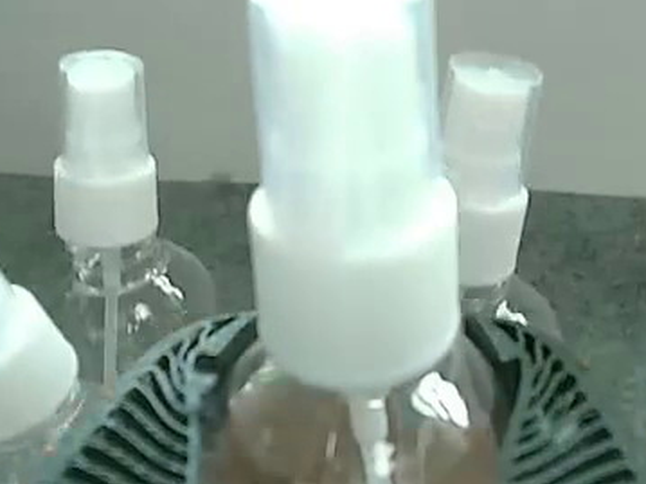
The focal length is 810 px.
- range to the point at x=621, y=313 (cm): 29.6
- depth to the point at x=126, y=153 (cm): 17.6
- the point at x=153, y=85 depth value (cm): 42.3
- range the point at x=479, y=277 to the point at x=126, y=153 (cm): 7.9
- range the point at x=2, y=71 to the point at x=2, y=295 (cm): 35.7
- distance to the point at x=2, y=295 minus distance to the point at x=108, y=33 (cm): -27.9
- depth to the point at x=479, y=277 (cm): 15.6
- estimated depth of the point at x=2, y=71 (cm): 45.6
